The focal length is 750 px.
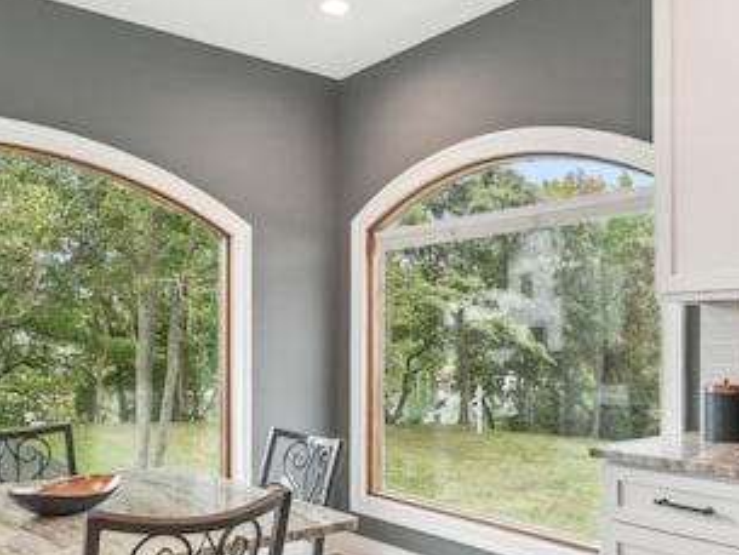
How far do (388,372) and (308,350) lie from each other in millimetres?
509

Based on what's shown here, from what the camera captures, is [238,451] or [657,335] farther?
[238,451]

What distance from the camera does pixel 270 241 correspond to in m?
4.50

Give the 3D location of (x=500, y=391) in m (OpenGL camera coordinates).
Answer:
(0.69, -0.61, -3.92)

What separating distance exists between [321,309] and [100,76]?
1.77 metres

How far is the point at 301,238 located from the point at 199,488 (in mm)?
2244

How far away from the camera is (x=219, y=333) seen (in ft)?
14.6

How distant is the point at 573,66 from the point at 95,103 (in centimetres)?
234

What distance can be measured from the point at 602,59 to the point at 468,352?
5.38 feet

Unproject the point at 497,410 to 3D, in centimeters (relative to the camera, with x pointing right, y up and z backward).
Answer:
(68, -71, -393)

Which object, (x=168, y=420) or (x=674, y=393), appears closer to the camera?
(x=674, y=393)

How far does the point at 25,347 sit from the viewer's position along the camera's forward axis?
3.90 m

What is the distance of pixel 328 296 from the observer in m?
4.71

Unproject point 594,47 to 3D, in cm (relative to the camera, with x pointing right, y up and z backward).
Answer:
(98, 99, -335)

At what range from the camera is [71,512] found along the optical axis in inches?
88.3

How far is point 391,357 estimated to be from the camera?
4512 mm

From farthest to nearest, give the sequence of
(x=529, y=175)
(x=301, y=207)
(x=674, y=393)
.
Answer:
1. (x=301, y=207)
2. (x=529, y=175)
3. (x=674, y=393)

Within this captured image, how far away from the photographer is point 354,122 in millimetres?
4701

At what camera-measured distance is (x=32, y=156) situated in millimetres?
3865

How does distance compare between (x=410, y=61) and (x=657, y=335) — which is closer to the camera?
(x=657, y=335)

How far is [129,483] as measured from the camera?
2712 mm

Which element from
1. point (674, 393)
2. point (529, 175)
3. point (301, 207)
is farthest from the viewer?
point (301, 207)

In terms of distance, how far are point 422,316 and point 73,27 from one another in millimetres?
2344
